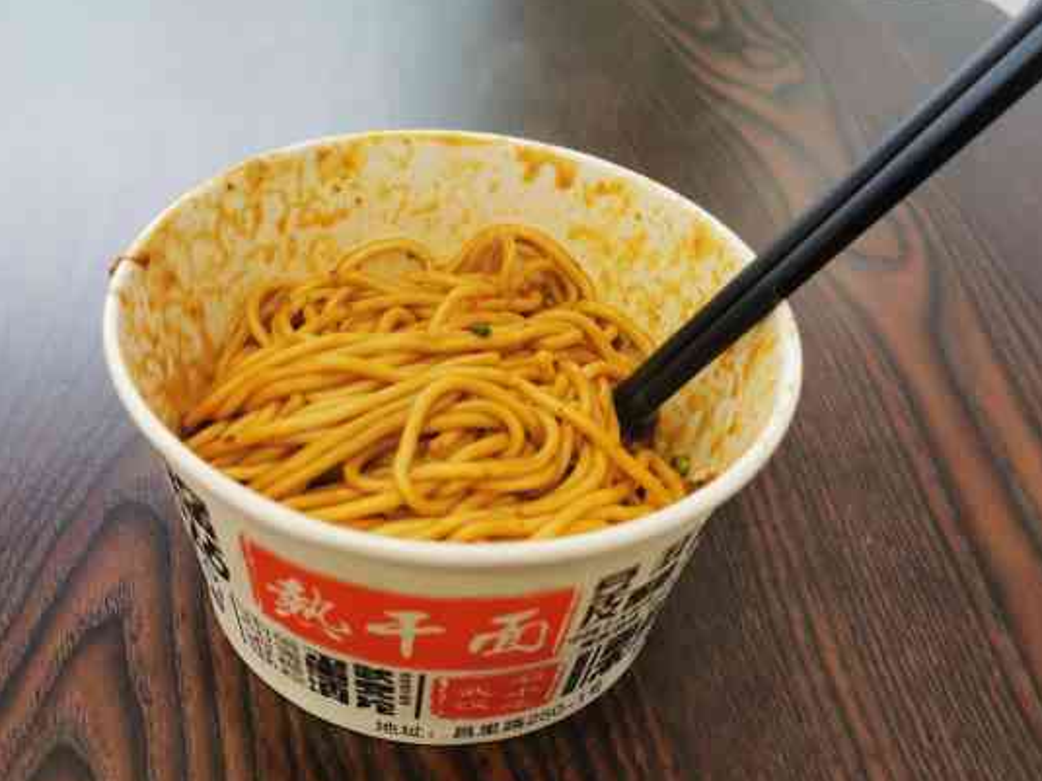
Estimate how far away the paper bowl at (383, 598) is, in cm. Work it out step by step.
Edges: (102, 354), (803, 354)
Physical size ≈ 17.2 cm
Size in the image = 803 − 102 = 701 px
Focal length ≈ 1060 px
Distance = focal length × physical size / size in the image = 1060 × 17.2 / 701 = 26.0 cm
